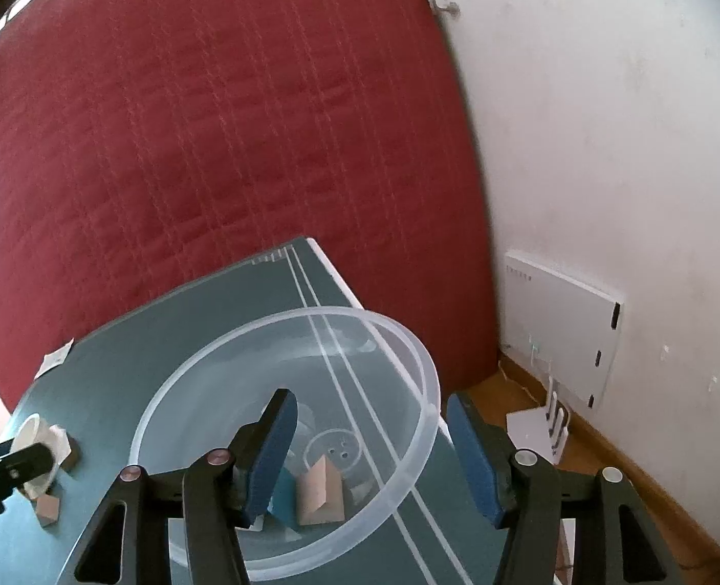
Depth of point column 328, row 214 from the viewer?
Around 672 mm.
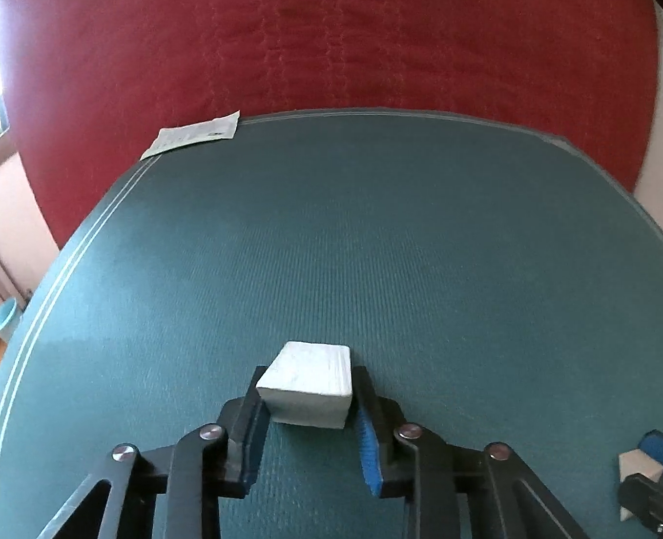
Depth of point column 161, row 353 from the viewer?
Around 137 mm.
